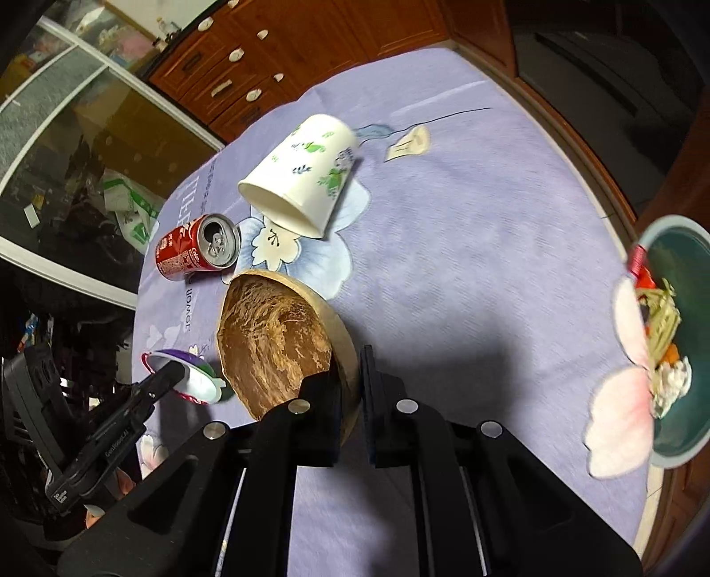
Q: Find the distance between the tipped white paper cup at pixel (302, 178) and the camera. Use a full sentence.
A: From where the picture was taken, the tipped white paper cup at pixel (302, 178) is about 16.8 cm away.
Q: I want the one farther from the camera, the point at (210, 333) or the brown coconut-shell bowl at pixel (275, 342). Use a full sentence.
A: Measured from the camera, the farther of the point at (210, 333) and the brown coconut-shell bowl at pixel (275, 342) is the point at (210, 333).
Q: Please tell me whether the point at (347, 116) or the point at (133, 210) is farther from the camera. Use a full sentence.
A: Of the pair the point at (347, 116) and the point at (133, 210), the one farther out is the point at (133, 210).
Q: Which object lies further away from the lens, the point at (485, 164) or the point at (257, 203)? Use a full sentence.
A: Of the point at (485, 164) and the point at (257, 203), the more distant from the viewpoint is the point at (257, 203).
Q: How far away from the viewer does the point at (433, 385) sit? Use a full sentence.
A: Looking through the camera, the point at (433, 385) is about 14.2 cm away.
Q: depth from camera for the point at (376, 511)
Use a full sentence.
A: The camera sees the point at (376, 511) at a depth of 12.8 cm.
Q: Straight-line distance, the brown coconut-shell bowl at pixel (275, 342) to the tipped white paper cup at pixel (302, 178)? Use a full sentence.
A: Going straight from the brown coconut-shell bowl at pixel (275, 342) to the tipped white paper cup at pixel (302, 178) covers 10.6 cm.
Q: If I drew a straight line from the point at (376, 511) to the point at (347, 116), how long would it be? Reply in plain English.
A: Straight-line distance, the point at (376, 511) to the point at (347, 116): 34.0 cm.
